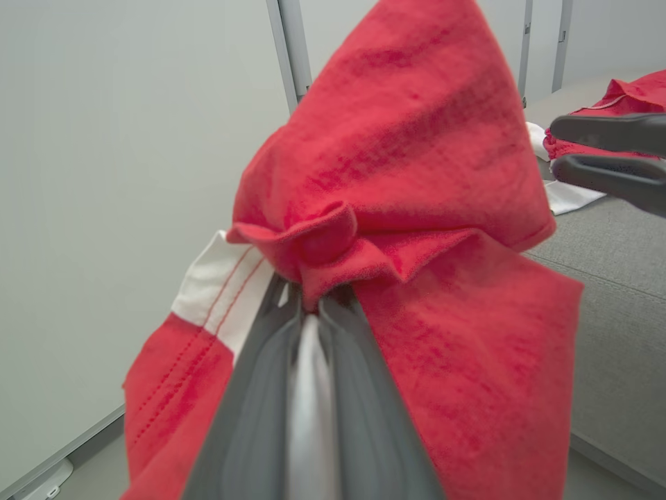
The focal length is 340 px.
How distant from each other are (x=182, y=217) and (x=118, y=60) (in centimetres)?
26.7

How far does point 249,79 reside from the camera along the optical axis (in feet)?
2.04

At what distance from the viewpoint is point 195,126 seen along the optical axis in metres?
0.58

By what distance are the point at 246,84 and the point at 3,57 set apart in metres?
0.36

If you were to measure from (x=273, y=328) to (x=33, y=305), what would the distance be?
0.61m

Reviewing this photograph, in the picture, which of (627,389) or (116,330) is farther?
(116,330)

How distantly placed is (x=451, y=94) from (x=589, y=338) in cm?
38.6

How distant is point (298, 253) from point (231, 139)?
2.028ft

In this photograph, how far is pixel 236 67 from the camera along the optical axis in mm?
598

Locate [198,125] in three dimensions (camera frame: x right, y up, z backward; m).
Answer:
(-0.238, 0.222, -0.584)

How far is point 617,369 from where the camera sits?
0.35 meters

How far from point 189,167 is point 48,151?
0.21 m

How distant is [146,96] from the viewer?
0.51m

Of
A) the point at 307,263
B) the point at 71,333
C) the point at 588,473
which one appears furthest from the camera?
the point at 71,333

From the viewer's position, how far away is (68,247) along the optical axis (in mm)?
501

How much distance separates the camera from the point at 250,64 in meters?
0.61

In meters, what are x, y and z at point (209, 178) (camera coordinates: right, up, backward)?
(-0.234, 0.136, -0.629)

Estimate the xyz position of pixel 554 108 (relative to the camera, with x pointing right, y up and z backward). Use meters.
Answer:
(0.498, 0.317, -0.758)

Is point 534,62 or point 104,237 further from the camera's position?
point 534,62

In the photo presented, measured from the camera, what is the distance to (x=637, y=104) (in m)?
0.40

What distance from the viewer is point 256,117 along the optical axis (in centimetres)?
65.6

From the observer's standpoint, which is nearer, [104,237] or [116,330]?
[104,237]

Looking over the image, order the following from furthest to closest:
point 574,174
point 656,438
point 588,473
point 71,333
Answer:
point 71,333 → point 588,473 → point 656,438 → point 574,174
